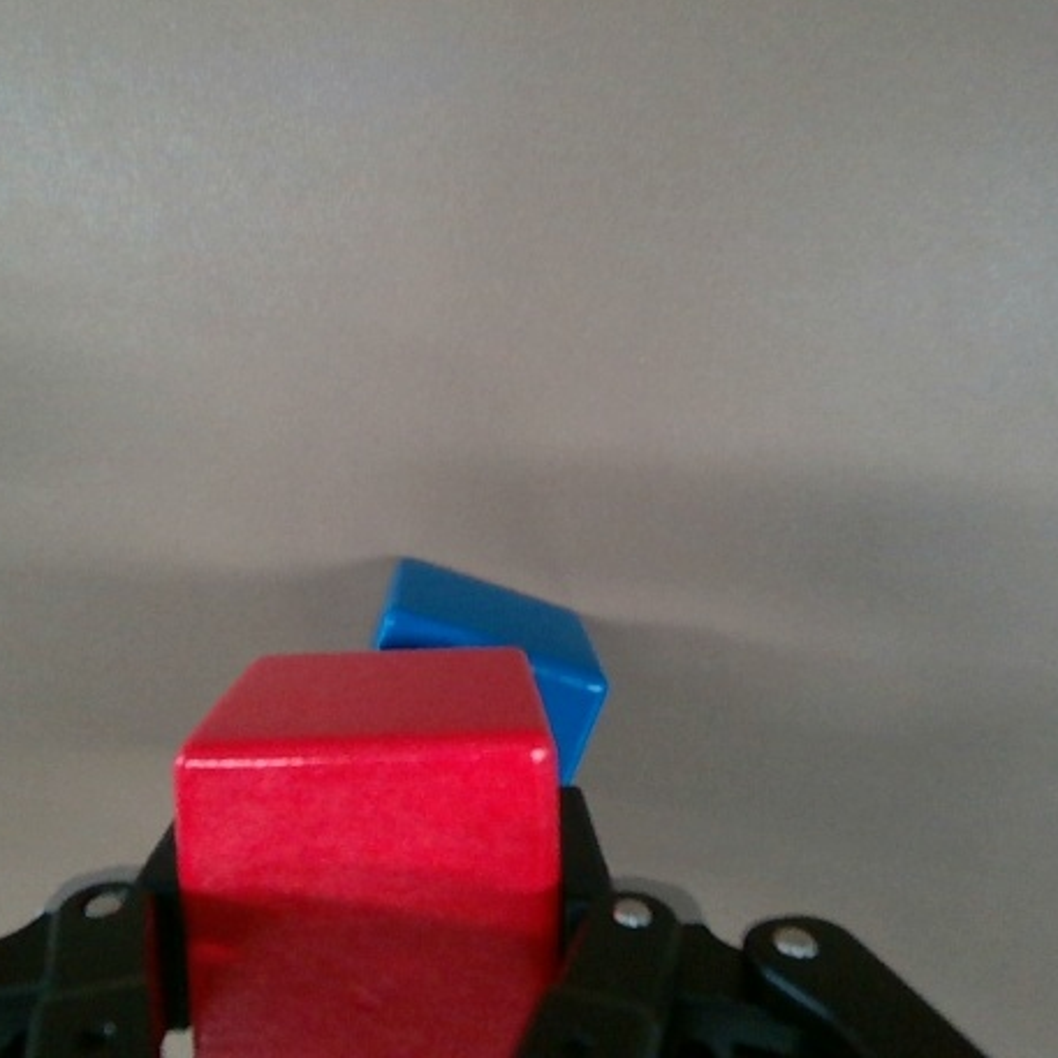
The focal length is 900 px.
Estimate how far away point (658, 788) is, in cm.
23.9
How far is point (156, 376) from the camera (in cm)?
22.0
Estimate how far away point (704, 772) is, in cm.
23.9
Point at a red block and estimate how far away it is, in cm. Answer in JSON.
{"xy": [371, 792], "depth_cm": 12.2}
